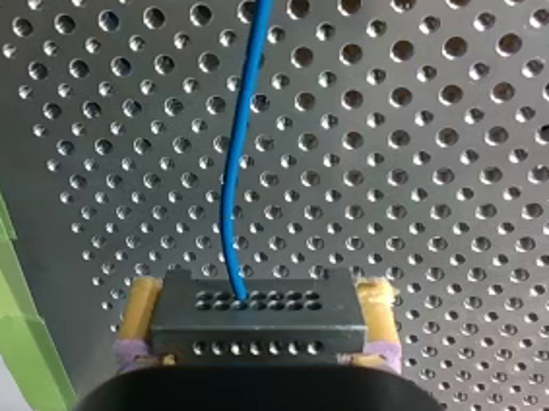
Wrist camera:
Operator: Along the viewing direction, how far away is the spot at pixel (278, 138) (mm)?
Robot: 268 millimeters
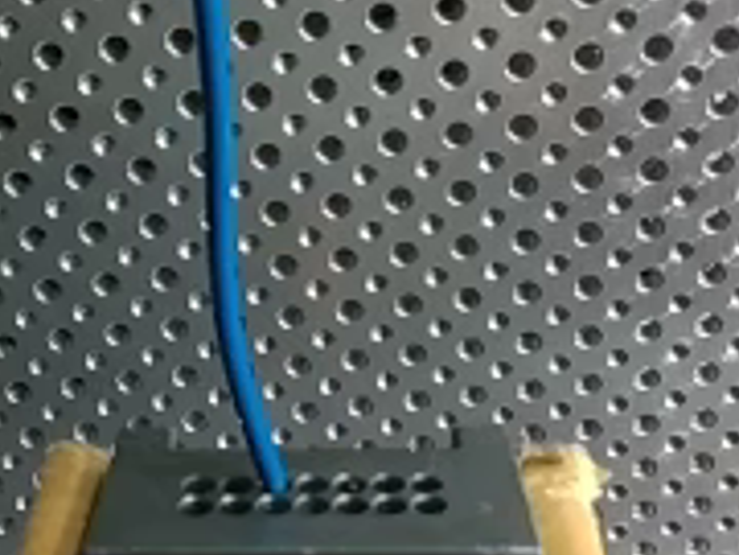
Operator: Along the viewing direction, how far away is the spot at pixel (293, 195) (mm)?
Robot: 395 millimeters
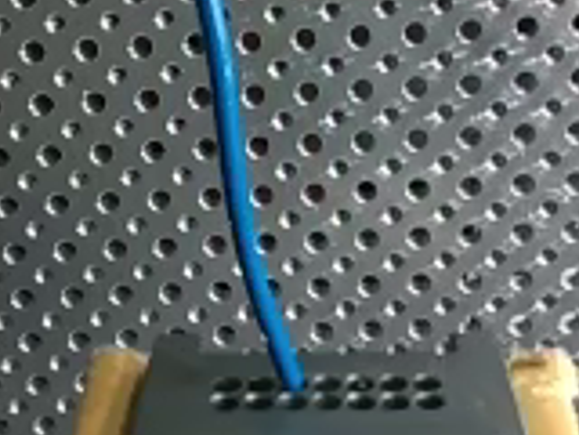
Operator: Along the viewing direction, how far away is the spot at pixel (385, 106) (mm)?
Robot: 404 millimeters
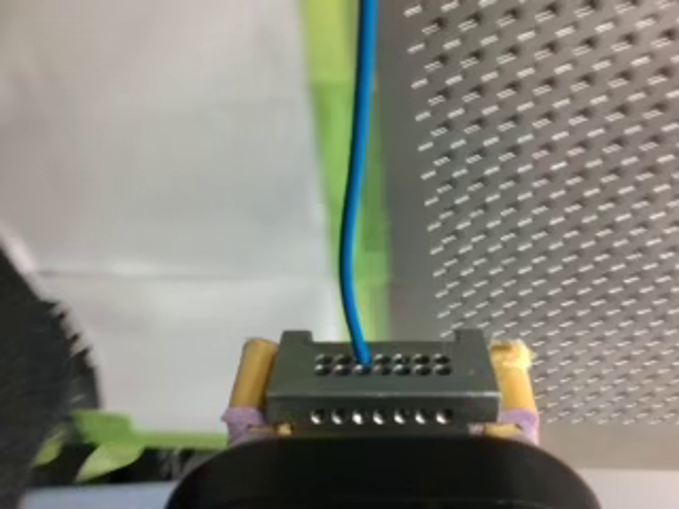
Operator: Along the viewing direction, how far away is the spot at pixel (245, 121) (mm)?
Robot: 418 millimeters
